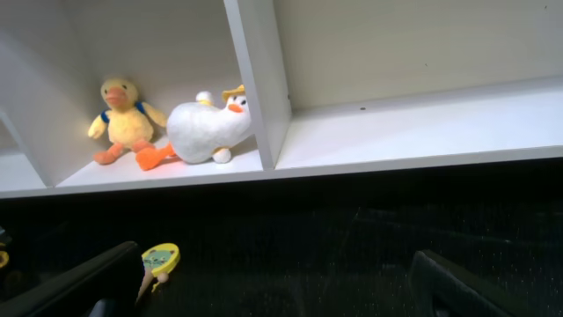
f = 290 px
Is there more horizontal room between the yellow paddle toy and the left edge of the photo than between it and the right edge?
No.

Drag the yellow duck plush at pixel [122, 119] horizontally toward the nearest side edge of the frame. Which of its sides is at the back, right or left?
Right.

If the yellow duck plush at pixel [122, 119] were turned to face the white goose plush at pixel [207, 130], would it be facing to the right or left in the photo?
Right.

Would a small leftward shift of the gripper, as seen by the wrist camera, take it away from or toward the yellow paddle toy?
Toward.

